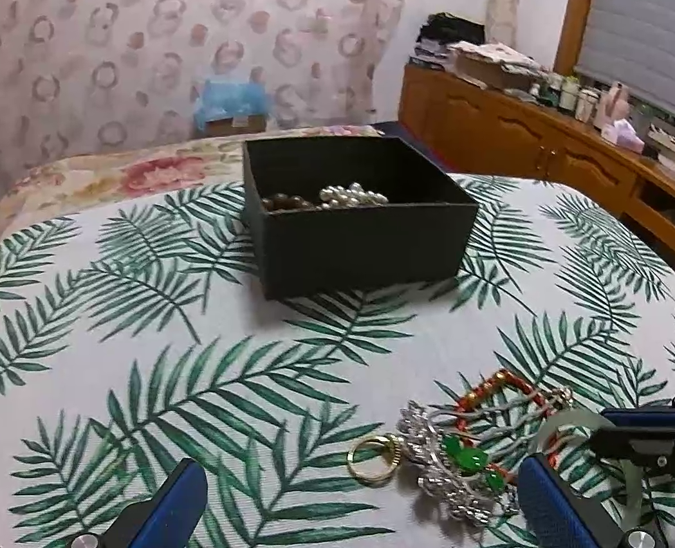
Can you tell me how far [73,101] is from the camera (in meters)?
1.526

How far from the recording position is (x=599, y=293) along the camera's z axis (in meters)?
0.268

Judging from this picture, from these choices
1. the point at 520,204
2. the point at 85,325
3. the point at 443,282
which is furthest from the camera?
the point at 520,204

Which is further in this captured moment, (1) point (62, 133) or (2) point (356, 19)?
(2) point (356, 19)

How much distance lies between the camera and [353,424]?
6.48 inches

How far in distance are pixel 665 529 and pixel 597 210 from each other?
1.317ft

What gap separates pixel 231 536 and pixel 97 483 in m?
0.066

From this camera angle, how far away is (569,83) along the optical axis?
1.491 m

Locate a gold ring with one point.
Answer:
(374, 459)

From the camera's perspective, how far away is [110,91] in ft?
5.255

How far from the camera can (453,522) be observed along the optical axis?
0.128 m

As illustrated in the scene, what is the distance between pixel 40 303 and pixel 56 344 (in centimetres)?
5.2

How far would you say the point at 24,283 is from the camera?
232 mm

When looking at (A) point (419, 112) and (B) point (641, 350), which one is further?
(A) point (419, 112)

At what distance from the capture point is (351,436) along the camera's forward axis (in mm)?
160

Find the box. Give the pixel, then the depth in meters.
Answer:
(364, 247), 0.220 meters

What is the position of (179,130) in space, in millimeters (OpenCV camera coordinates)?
(-827, -786, 1884)

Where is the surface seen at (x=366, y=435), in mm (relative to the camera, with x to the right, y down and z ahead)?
(12, 70, 161)

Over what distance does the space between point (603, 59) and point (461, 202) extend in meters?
1.959
